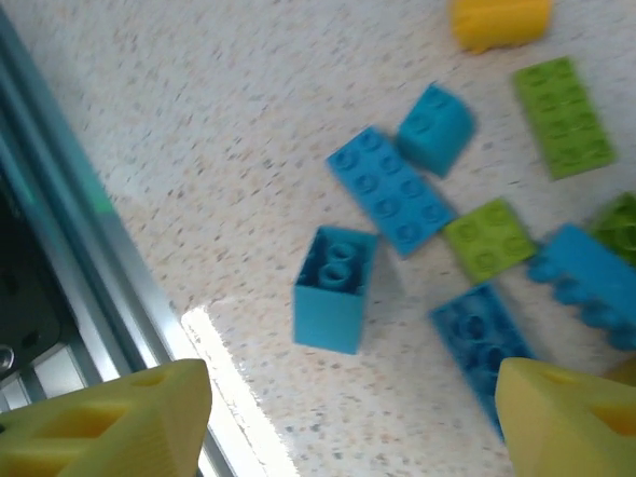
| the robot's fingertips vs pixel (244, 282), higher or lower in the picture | lower |
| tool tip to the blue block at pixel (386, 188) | 0.130 m |
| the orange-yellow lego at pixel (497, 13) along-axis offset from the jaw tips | 0.173 m |
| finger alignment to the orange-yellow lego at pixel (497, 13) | 0.076 m right and 0.073 m up |
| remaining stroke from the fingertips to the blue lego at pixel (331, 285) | 0.091 m |
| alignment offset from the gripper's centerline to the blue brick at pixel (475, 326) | 0.057 m right and 0.055 m down |
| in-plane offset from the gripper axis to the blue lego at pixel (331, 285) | 0.009 m left and 0.038 m down |
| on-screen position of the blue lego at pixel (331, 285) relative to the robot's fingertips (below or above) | above |
